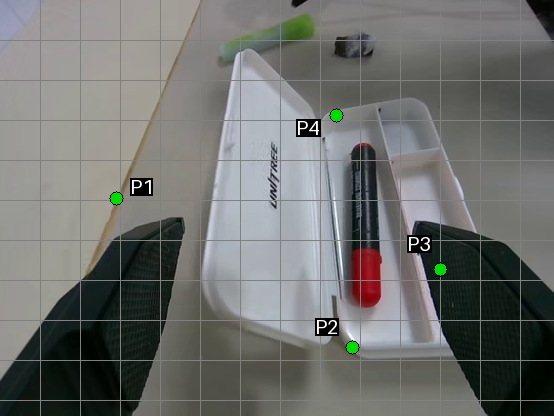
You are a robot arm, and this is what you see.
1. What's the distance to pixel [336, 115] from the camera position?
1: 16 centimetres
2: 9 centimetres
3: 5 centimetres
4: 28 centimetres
4
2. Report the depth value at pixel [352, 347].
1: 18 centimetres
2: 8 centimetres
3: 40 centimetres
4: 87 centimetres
1
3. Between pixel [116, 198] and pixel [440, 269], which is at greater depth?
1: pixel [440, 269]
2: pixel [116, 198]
2
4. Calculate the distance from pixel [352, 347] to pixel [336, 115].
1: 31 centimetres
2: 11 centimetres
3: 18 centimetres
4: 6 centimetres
3
